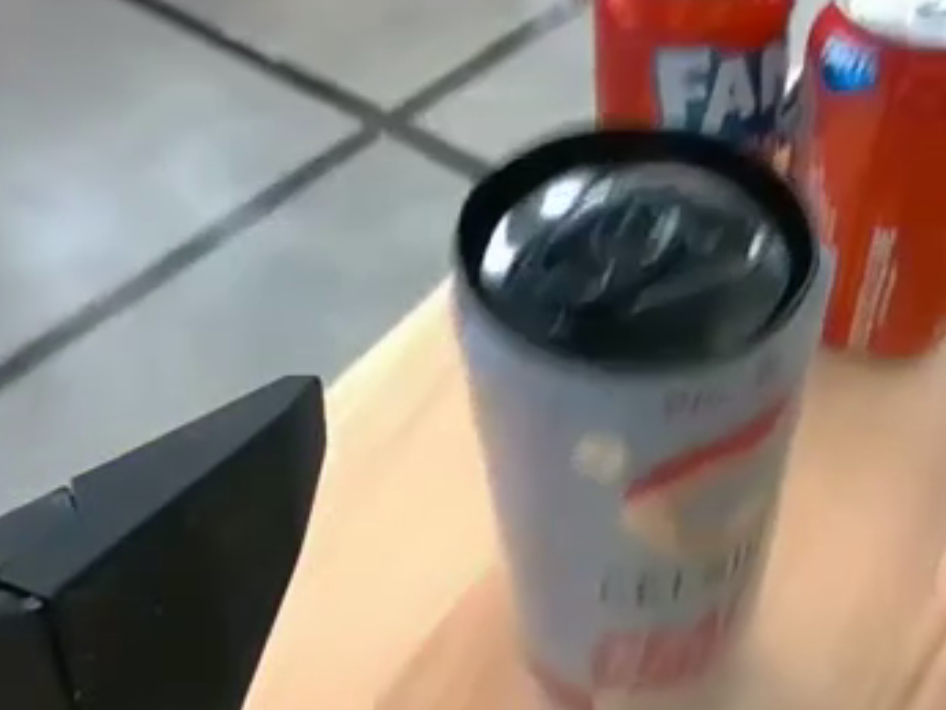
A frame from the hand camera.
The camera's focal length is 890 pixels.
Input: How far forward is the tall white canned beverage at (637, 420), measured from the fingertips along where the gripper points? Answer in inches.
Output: About 0.4 inches.
